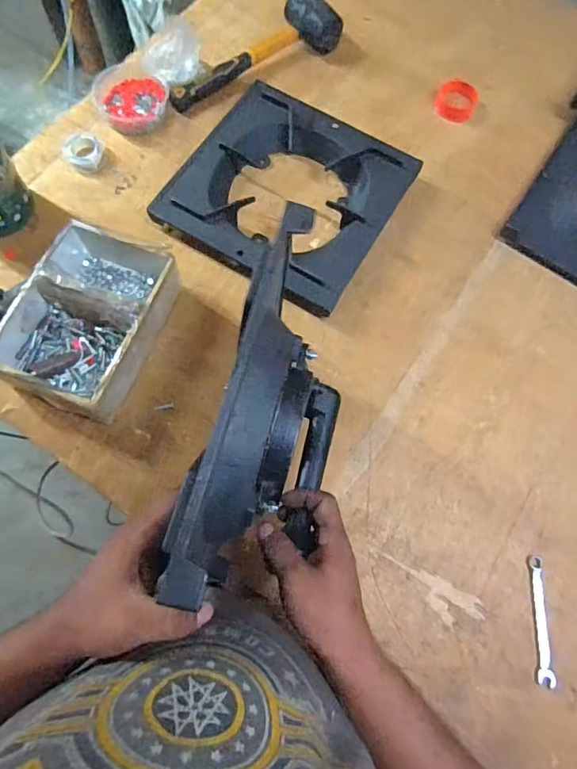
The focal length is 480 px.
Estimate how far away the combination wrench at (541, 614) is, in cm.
57.2
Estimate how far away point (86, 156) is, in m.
0.729
